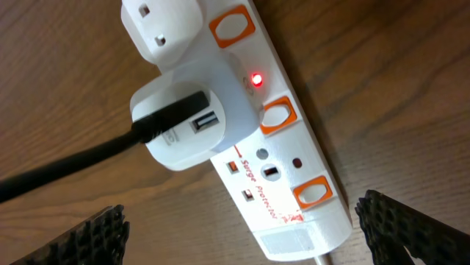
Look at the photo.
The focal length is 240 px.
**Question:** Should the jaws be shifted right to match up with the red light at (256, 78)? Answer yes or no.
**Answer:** Yes.

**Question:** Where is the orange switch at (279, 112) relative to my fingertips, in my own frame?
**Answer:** Right by 0.027 metres, up by 0.024 metres, forward by 0.057 metres.

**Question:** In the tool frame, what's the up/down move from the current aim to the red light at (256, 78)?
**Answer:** Up by 0.043 metres.

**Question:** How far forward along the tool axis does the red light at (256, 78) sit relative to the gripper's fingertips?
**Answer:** 0.062 metres.

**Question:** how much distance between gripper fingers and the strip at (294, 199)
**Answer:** 0.068 metres.

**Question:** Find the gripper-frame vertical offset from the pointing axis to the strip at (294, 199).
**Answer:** Down by 0.030 metres.

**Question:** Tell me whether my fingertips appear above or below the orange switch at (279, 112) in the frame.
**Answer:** Below.

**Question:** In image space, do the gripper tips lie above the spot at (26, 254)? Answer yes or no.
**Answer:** Yes.

